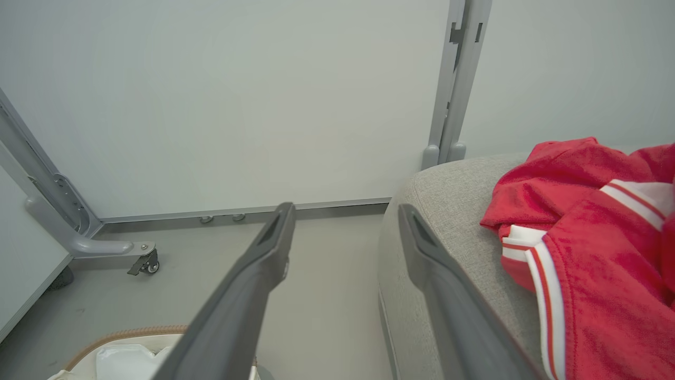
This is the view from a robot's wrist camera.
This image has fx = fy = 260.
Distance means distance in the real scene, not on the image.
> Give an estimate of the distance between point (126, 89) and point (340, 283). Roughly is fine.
Approximately 0.63 metres.
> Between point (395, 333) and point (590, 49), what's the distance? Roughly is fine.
Approximately 0.70 metres.
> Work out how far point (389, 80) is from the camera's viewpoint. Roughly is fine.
Approximately 0.55 metres.
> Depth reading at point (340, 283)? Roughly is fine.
Approximately 0.61 metres.
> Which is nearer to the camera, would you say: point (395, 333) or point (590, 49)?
Point (395, 333).
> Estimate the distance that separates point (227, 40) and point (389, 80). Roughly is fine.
Approximately 0.33 metres.
